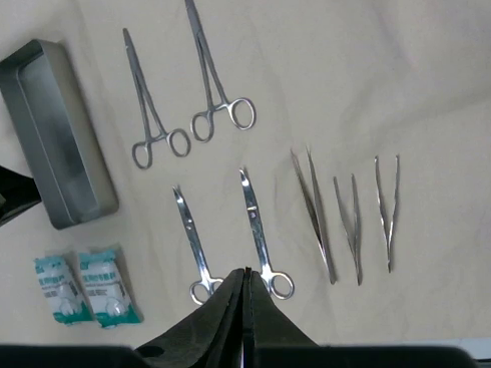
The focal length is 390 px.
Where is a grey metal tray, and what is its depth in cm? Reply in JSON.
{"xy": [35, 77], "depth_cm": 45.8}
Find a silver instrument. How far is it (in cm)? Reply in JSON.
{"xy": [195, 247], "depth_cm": 42.9}
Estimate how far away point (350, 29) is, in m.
0.314
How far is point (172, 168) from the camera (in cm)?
41.5
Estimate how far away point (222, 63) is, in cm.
36.4
